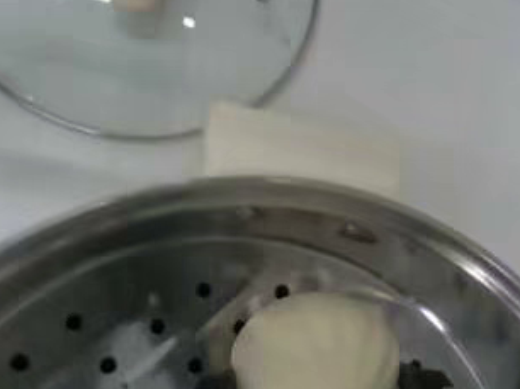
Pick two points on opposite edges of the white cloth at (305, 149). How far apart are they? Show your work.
True span ≈ 7.7 cm
Edge pixels: (203, 137), (398, 161)
Span in the image = √((398 - 203)² + (161 - 137)²) = 196 px
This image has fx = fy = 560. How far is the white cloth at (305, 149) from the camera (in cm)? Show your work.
Depth = focal length · true span / span in the image = 560 · 7.7 / 196 = 22.0 cm
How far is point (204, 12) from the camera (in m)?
0.42
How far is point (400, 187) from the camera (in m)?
0.22
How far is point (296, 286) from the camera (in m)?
0.25
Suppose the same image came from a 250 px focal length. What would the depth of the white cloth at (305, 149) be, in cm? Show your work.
Depth = focal length · true span / span in the image = 250 · 7.7 / 196 = 9.8 cm
